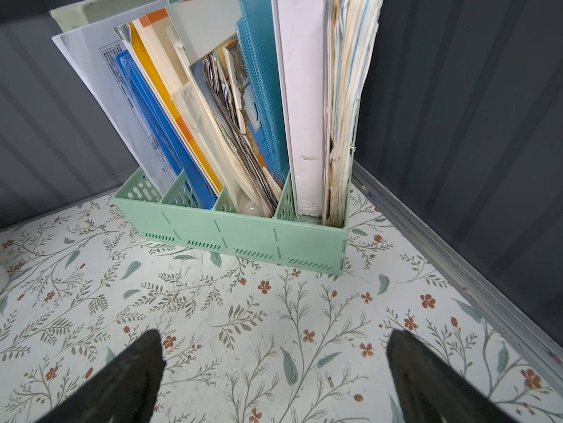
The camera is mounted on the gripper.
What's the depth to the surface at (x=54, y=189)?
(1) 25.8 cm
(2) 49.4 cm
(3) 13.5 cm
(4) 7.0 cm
2
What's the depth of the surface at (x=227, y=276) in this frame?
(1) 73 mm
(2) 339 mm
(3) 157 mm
2
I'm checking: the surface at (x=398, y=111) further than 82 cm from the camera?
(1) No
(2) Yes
1
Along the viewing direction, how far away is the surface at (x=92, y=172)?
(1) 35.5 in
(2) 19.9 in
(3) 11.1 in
2
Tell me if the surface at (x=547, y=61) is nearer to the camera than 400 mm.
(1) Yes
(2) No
1
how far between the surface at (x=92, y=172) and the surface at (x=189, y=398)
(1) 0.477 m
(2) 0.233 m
1
